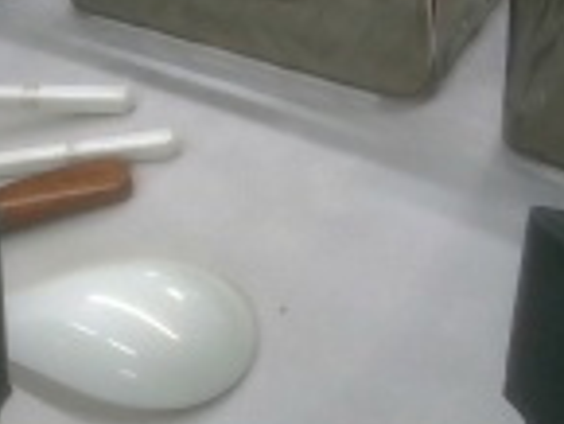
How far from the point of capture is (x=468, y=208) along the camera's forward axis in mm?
230

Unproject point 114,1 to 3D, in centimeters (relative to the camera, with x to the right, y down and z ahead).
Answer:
(-6.1, -7.6, 29.9)

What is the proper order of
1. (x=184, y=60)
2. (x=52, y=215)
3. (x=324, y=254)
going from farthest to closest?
(x=184, y=60) > (x=52, y=215) > (x=324, y=254)

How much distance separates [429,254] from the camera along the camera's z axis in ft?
0.727

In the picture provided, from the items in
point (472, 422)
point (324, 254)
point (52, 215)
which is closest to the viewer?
point (472, 422)

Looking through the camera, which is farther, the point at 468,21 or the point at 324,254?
the point at 468,21

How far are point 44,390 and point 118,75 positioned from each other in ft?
0.403

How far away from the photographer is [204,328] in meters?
0.215

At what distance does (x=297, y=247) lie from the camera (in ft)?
0.752

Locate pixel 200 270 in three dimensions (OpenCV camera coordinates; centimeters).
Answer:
(-2.2, 1.6, 22.4)

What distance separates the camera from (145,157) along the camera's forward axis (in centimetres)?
26.0

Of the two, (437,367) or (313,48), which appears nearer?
(437,367)

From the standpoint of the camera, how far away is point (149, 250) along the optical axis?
23.5 centimetres

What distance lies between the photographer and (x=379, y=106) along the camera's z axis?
0.851ft

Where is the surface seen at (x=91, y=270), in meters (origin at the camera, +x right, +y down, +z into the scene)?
(-0.051, 0.016, 0.223)

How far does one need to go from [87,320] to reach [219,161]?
0.219ft

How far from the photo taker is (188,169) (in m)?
0.254

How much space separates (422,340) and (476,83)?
9.2 cm

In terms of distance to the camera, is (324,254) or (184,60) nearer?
(324,254)

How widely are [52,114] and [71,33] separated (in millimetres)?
46

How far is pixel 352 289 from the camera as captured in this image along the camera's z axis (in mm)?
217

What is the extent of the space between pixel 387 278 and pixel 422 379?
30mm
